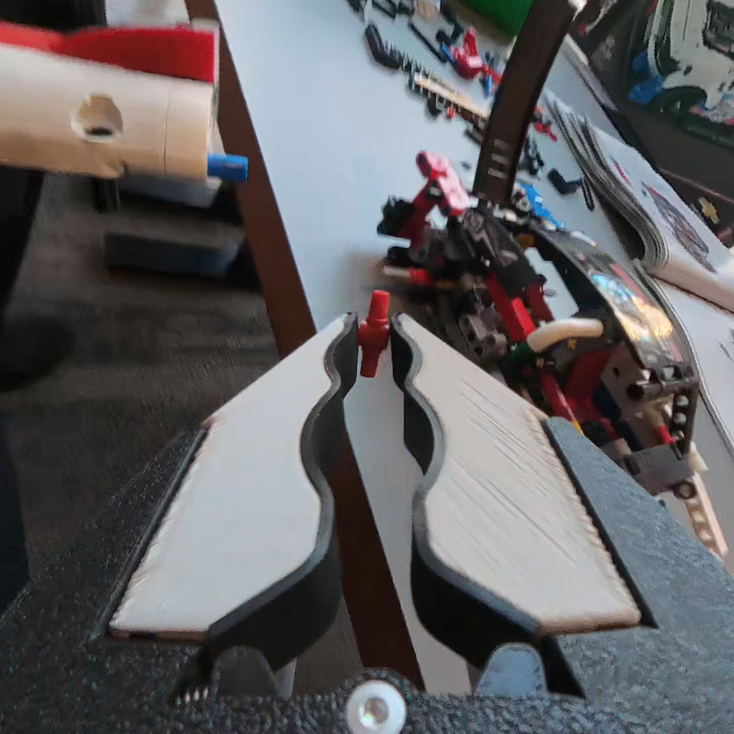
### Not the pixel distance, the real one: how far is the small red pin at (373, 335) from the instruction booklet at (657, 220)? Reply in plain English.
Close to 436 mm.

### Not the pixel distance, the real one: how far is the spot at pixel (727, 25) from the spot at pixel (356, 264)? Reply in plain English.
Close to 730 mm.

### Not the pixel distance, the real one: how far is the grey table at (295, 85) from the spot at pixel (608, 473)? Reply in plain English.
Close to 302 mm.

